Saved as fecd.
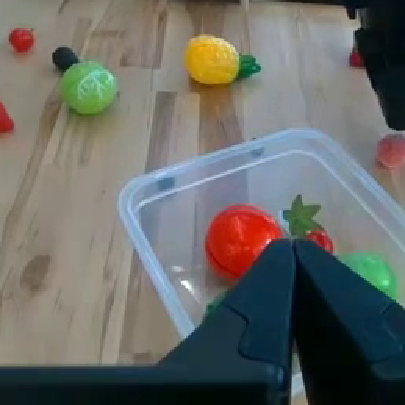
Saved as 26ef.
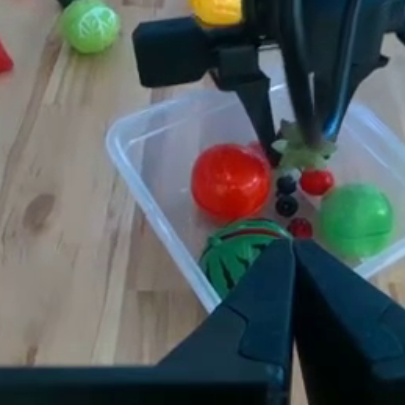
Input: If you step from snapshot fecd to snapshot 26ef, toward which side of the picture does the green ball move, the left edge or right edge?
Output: Right edge.
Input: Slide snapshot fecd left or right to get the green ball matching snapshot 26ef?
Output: Right.
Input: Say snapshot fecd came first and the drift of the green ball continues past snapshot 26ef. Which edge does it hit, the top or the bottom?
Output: The bottom.
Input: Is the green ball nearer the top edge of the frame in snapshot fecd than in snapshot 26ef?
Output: Yes.
